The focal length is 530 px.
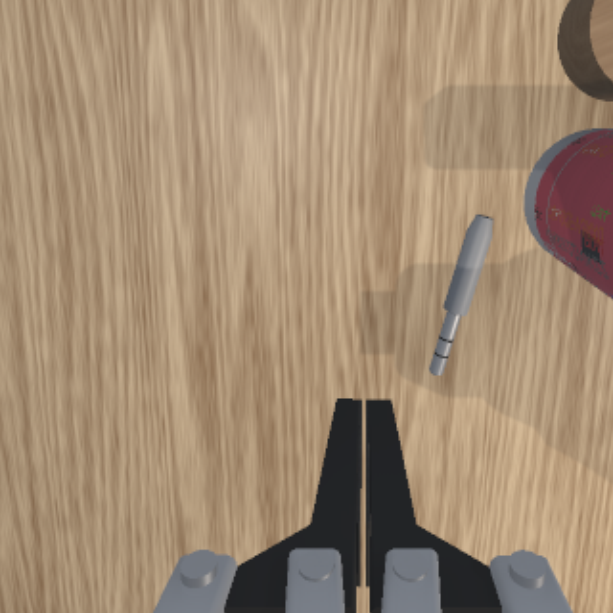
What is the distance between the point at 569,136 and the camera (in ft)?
0.63

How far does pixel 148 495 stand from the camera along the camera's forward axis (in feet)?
0.90

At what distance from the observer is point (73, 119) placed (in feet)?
0.71

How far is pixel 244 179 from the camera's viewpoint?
0.22 m
